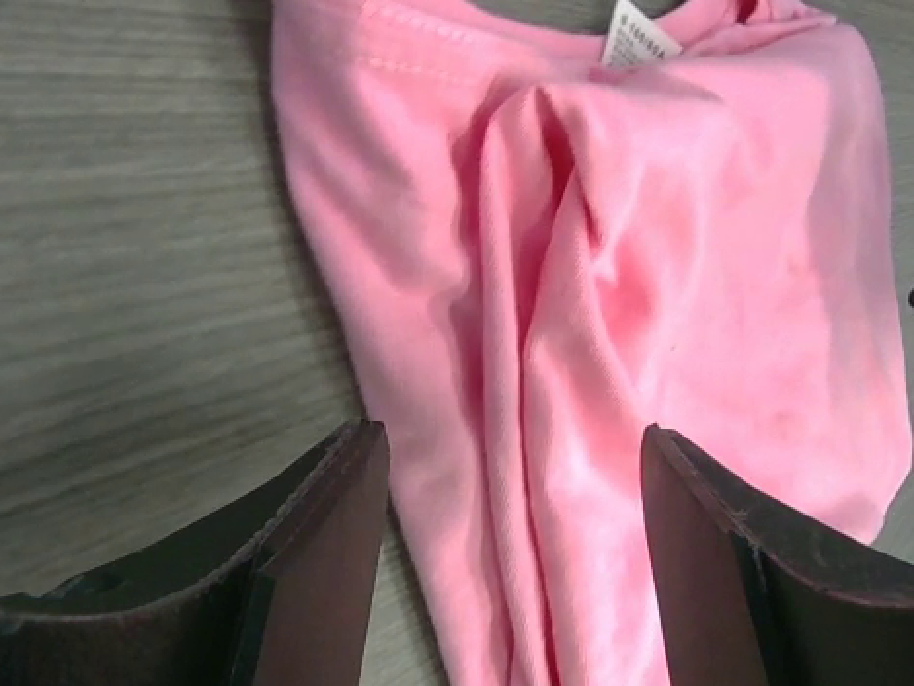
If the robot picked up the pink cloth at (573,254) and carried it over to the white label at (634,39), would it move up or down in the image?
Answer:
up
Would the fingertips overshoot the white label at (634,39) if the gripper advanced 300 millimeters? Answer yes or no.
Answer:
yes
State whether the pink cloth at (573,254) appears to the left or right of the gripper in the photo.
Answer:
right
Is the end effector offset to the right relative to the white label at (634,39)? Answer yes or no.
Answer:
no
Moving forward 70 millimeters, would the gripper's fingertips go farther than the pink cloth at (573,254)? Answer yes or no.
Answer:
yes
